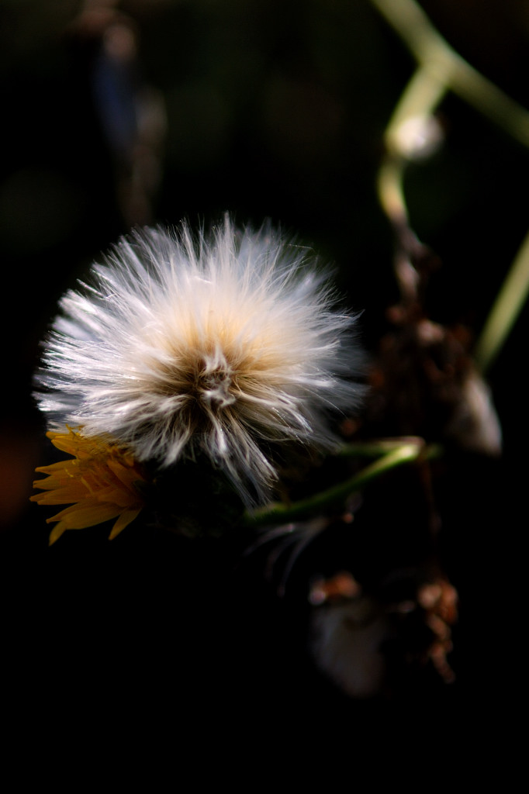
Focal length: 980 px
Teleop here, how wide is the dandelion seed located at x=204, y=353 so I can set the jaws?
0.9 inches
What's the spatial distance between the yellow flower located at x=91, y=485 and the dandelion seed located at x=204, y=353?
0.5 inches
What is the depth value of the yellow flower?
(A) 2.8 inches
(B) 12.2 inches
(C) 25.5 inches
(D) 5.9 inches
A
